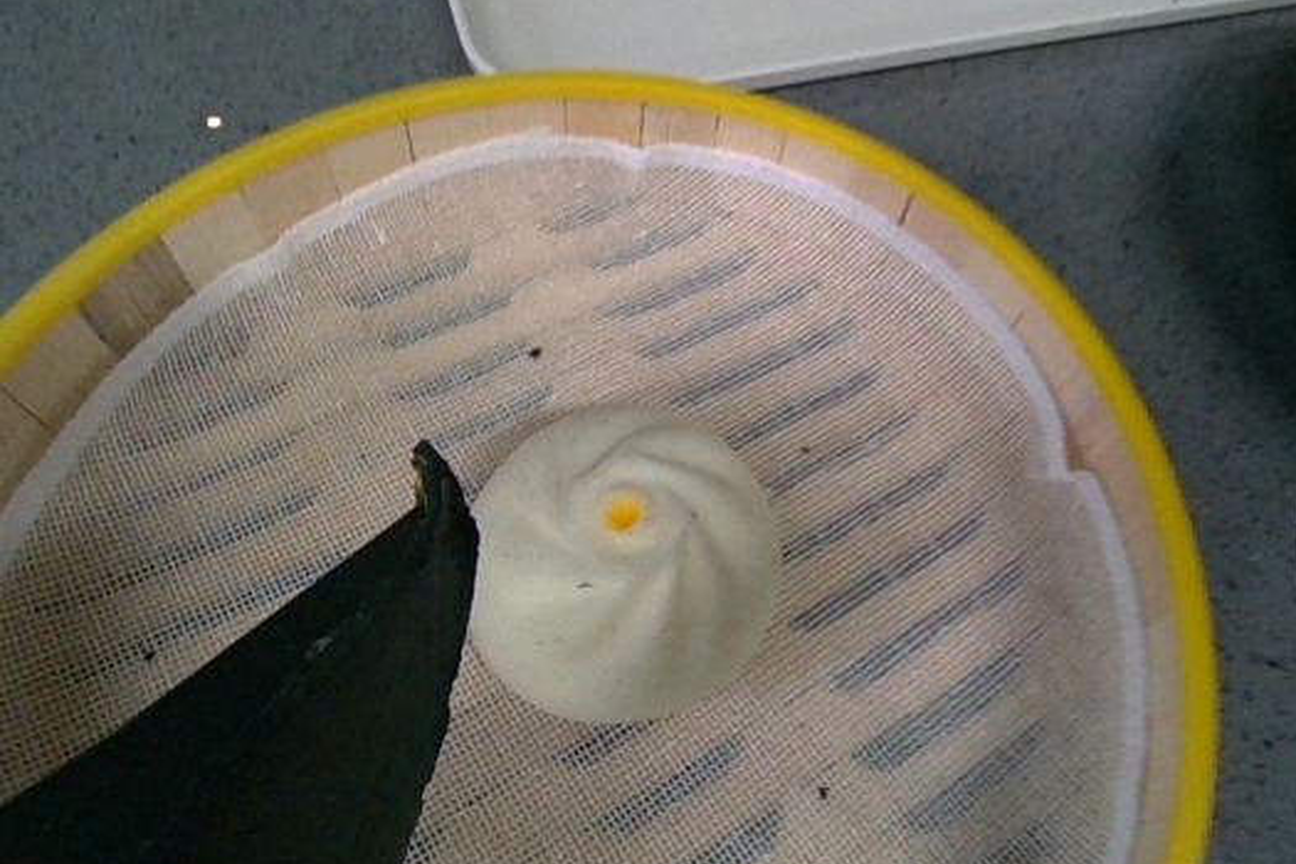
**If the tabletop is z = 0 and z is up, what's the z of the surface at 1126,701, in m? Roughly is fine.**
0.04m

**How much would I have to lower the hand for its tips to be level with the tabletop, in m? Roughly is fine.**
0.12m

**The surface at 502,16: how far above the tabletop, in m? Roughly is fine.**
0.00m

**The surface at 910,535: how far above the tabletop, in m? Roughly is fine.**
0.02m

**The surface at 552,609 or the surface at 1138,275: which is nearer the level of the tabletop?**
the surface at 1138,275

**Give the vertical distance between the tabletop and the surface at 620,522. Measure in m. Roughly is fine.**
0.06m

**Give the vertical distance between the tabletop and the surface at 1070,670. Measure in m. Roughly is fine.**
0.03m

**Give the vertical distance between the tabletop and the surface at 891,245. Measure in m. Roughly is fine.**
0.04m

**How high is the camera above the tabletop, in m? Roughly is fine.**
0.21m

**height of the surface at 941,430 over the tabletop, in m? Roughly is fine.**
0.02m

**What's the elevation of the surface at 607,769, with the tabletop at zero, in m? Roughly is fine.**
0.02m

